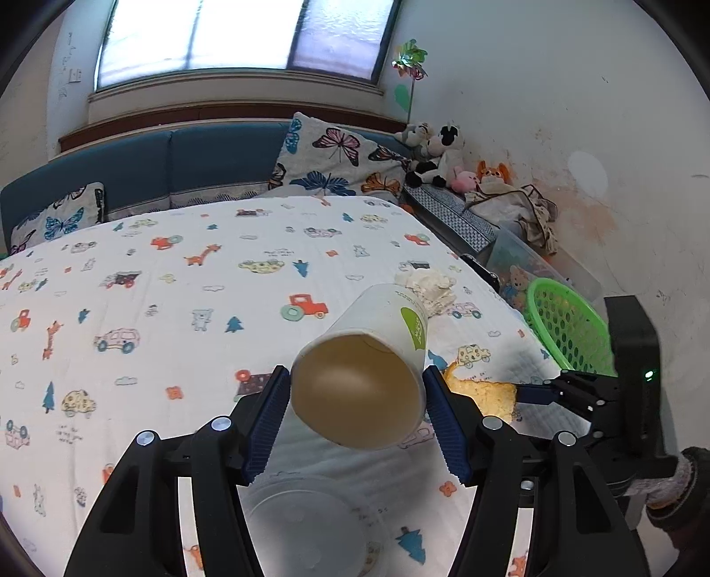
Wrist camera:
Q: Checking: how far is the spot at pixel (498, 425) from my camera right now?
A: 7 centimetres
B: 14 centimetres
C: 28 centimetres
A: A
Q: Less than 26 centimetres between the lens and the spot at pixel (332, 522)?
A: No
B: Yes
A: B
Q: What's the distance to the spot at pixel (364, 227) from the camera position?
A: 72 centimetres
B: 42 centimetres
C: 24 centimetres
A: B
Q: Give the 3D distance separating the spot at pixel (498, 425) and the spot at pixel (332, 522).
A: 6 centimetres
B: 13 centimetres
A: B
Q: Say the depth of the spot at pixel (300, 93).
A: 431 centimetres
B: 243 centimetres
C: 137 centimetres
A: C
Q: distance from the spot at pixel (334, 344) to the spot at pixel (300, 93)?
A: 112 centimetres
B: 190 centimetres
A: B
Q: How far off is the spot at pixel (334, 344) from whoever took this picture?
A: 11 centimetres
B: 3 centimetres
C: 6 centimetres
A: A
